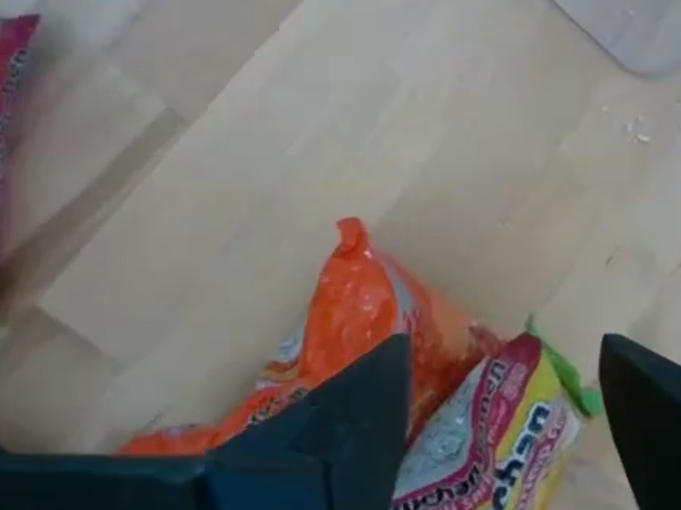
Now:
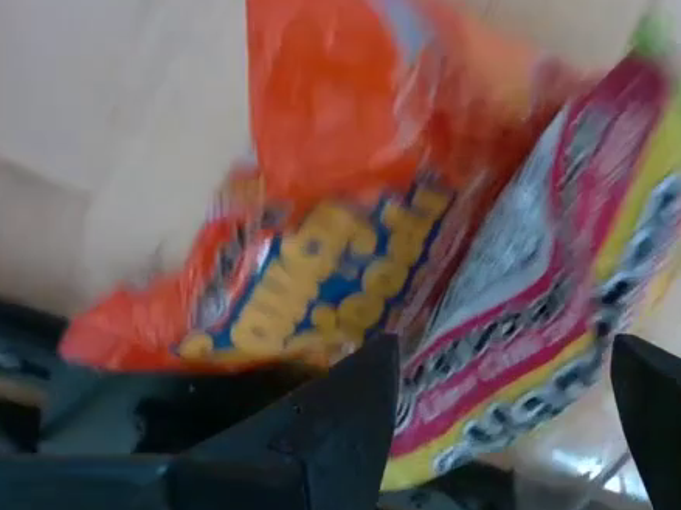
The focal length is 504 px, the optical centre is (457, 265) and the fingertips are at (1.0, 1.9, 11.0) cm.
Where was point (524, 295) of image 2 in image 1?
[450, 477]
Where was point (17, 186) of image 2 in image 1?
[70, 352]
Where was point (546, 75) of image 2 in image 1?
[476, 336]
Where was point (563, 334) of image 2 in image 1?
[475, 501]
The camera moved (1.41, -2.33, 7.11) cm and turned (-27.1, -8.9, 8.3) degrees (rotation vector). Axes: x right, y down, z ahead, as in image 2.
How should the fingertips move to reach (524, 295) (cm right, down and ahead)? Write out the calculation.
Same point in image 1: (450, 477)
Lens distortion: small
With the camera's turn undone = (450, 477) rotated by (27.1, 8.9, -8.3) degrees = (540, 222)
Parallax in y = 222 - 295 = -73 px
Pixels from centre = 222 - 265 = -43 px
Depth = (focal length * move down - pixels from centre * move ahead) / parallax = (504 * (-2.33) - (-43) * 7.11) / (-73) = (-1174.32 - (-305.73)) / (-73) = -868.59 / (-73) = 11.9 cm
Right of the camera = (x - centre x) * depth / focal length = (524 - 457) * 11.9 / 504 = 1.6 cm
Down from the camera = (y - centre y) * depth / focal length = (295 - 265) * 11.9 / 504 = 0.7 cm
From the fingertips = (right, down, depth) - fingertips = (1.6, 0.7, 11.9) - (1.0, 1.9, 11.0) = (0.6, -1.2, 0.9) cm
Is that point where the fingertips would close? maybe
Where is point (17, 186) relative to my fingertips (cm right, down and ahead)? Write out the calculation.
Same point in image 1: (70, 352)
Lens distortion: small
With the camera's turn undone = (70, 352) rotated by (27.1, 8.9, -8.3) degrees = (178, 158)
Parallax in x = 178 - 17 = 161 px
Pixels from centre = 178 - 457 = -279 px
Depth = (focal length * move right - pixels from centre * move ahead) / parallax = (504 * 1.41 - (-279) * 7.11) / 161 = (710.64 - (-1983.69)) / 161 = 2694.33 / 161 = 16.7 cm
Right of the camera: about -14.8 cm
Down from the camera: about -2.7 cm
From the fingertips = (right, down, depth) - fingertips = (-14.8, -2.7, 16.7) - (1.0, 1.9, 11.0) = (-15.8, -4.6, 5.7) cm
Is that point where the fingertips would close? no
